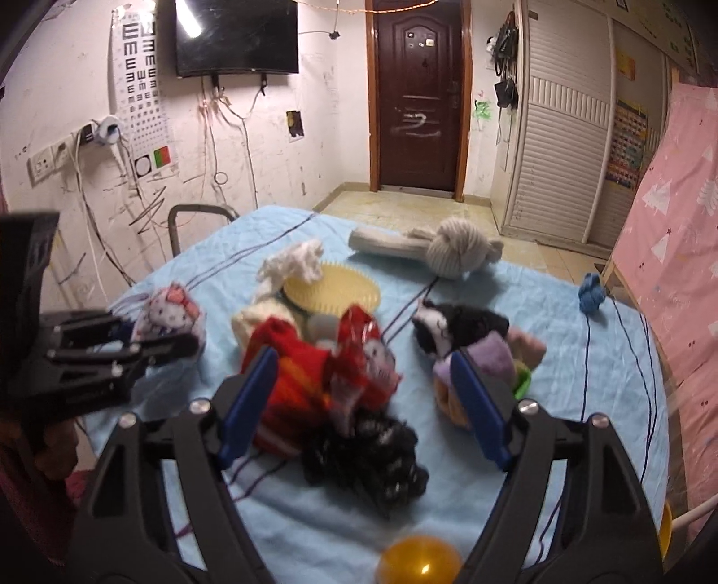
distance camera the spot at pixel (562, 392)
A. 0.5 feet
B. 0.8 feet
A. 0.5 feet
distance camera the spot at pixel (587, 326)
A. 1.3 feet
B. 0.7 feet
B. 0.7 feet
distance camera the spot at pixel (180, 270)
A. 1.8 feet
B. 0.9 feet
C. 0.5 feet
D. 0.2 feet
B. 0.9 feet
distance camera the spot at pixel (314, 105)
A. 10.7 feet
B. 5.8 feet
B. 5.8 feet
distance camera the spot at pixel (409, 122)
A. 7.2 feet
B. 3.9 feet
A. 7.2 feet
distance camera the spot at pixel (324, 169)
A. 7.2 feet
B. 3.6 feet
A. 7.2 feet
